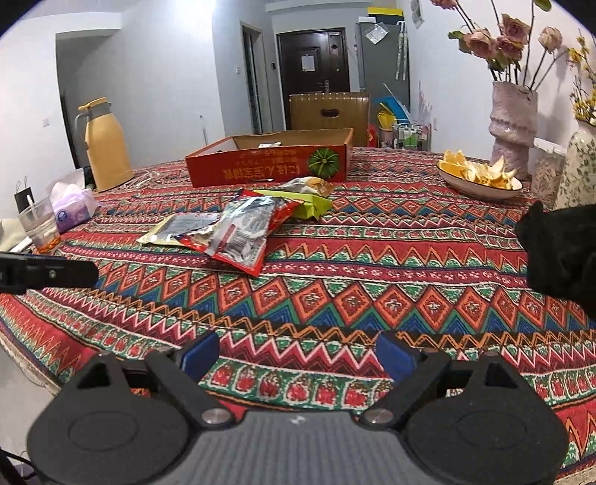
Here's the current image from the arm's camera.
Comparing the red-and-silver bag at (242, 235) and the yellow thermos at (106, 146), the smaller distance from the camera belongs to the red-and-silver bag.
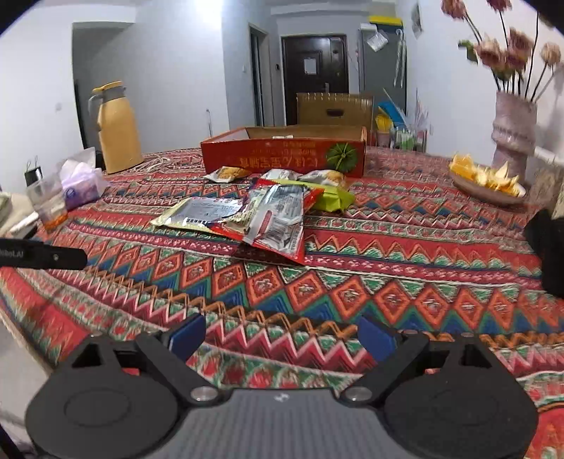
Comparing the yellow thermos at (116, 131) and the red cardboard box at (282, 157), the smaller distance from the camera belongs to the red cardboard box.
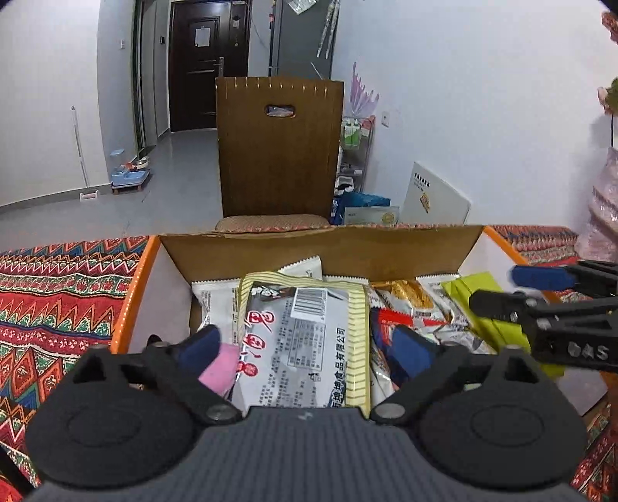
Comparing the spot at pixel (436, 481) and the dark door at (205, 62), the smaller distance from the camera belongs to the spot at pixel (436, 481).
